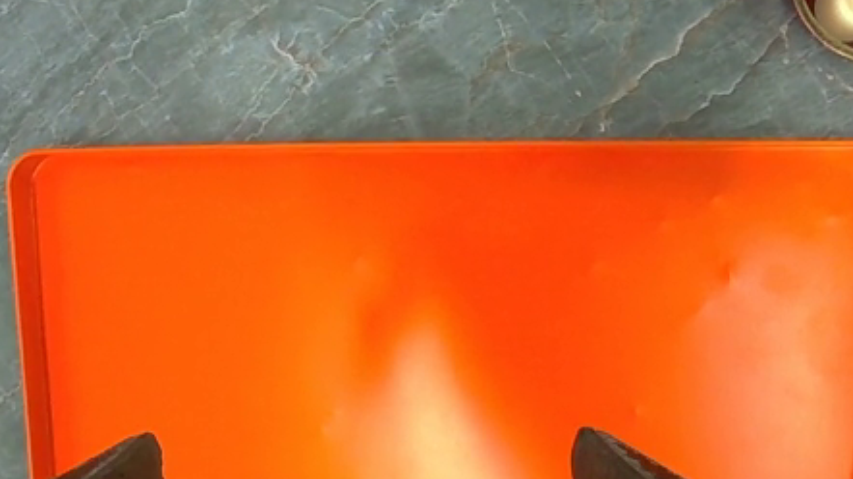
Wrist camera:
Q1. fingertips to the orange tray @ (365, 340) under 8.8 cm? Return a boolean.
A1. false

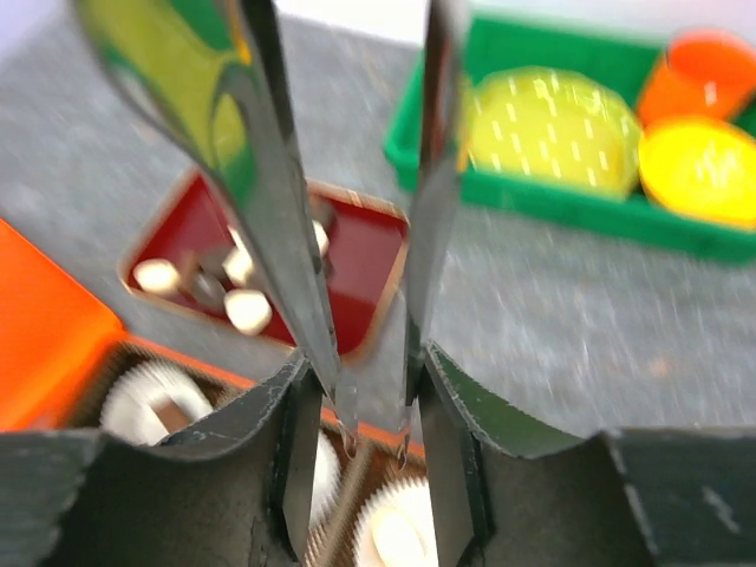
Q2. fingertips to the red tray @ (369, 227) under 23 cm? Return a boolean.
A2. false

